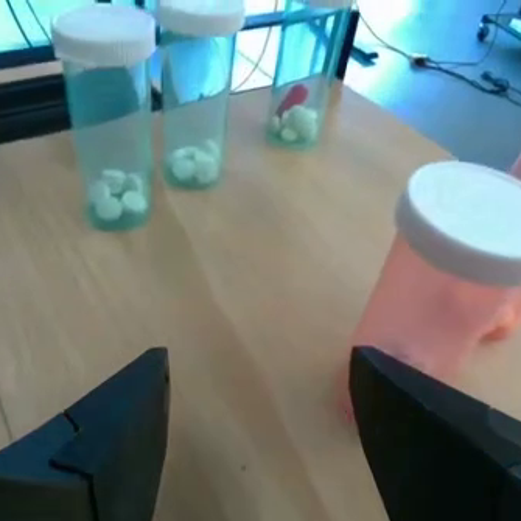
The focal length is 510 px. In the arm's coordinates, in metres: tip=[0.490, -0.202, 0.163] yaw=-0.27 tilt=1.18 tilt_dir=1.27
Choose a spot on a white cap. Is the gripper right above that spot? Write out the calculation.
White cap: at (478, 223)
Where the gripper would land: (257, 417)
Gap right in the picture ≈ 0.029 m
Gap up in the picture ≈ 0.000 m
Picture right, in the arm's axes = (cos(yaw), sin(yaw)) = (cos(-0.27), sin(-0.27)) = (0.964, -0.267)
Picture up, in the arm's axes = (-sin(yaw), cos(yaw)) = (0.267, 0.964)
Move = gap right × picture right + gap up × picture up = 0.029 × (0.964, -0.267) + 0.000 × (0.267, 0.964) = (0.028, -0.008) m
New position = tip + move = (0.490, -0.202) + (0.028, -0.008) = (0.518, -0.210) m
Length of the move = √(0.028² + (-0.008)²) = 0.029 m
Lined up (within 0.02 m)? 0.029 ≥ 0.02, so no
